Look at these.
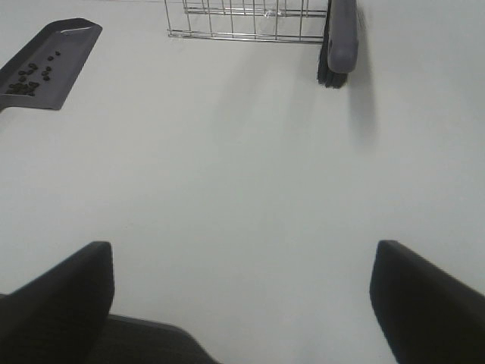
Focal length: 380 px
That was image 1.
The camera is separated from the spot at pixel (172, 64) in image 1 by 57.7 cm.
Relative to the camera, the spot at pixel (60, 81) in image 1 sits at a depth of 55.6 cm.
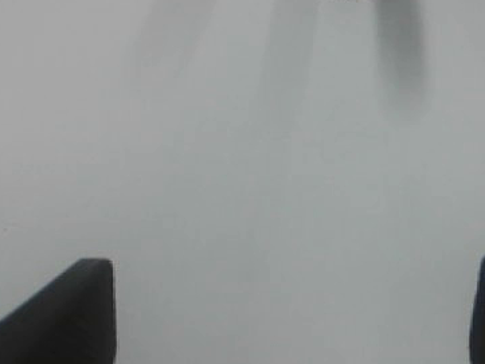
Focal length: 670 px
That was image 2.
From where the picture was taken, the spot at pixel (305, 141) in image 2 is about 42.2 cm away.
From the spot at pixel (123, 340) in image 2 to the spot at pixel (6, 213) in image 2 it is 11.0 cm.
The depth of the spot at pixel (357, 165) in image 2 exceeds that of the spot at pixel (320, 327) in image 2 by 5.7 cm.
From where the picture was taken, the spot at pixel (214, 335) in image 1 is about 31.9 cm away.
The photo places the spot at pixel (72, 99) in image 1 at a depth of 53.1 cm.
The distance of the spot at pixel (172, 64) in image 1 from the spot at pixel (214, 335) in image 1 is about 40.3 cm.
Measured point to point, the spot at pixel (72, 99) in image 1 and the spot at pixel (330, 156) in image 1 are 36.0 cm apart.
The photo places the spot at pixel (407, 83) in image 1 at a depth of 52.1 cm.
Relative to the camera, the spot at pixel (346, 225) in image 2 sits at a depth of 38.6 cm.
